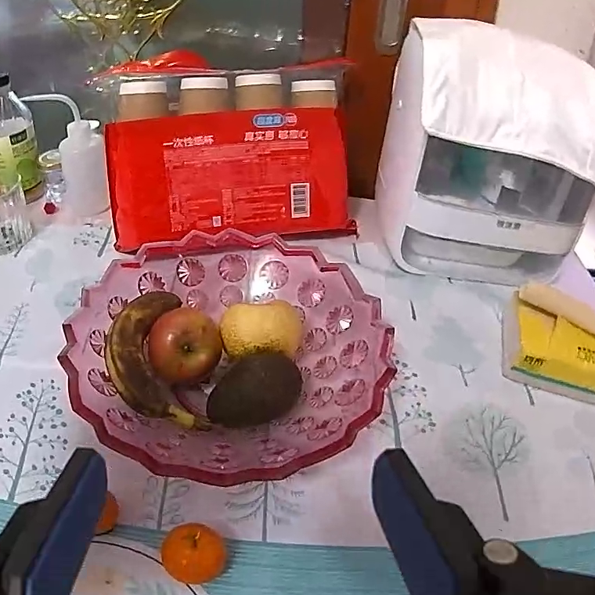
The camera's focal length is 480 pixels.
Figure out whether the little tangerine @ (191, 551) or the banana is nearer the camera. little tangerine
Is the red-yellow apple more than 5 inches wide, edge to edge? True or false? False.
